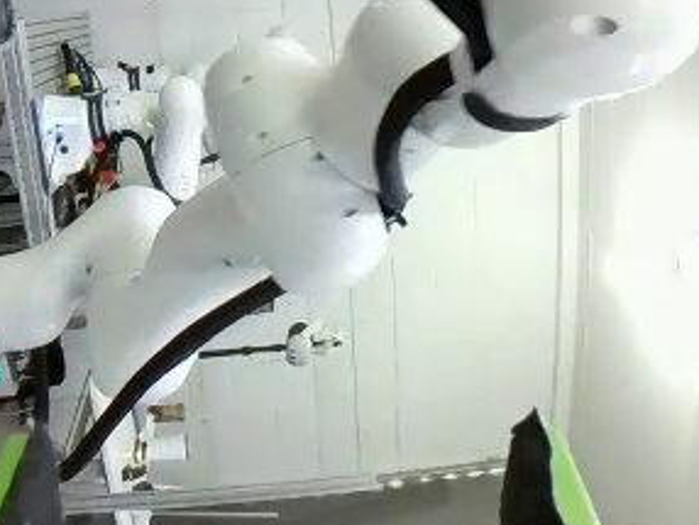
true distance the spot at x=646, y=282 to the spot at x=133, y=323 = 266 centimeters
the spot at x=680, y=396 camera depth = 293 centimeters
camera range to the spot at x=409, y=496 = 405 centimeters
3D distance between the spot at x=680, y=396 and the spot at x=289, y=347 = 143 centimeters
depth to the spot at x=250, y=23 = 351 centimeters
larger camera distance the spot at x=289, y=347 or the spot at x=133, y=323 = the spot at x=289, y=347
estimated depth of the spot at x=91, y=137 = 206 centimeters
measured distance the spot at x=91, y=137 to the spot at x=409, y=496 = 260 centimeters
